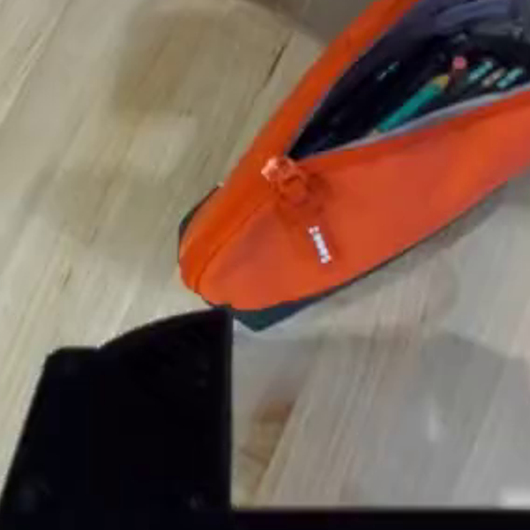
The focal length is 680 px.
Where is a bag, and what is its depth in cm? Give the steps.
Pixel: (385, 176)
Opposite edges: (316, 62), (445, 222)
Apparent size = sqrt((445 - 316)^2 + (222 - 62)^2) = 206 px
Real size ≈ 9.7 cm
Distance from the camera = focal length * real size / apparent size = 680 * 9.7 / 206 = 32.0 cm
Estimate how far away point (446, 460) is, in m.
0.350
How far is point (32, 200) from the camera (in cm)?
40.0
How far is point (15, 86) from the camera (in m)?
0.417
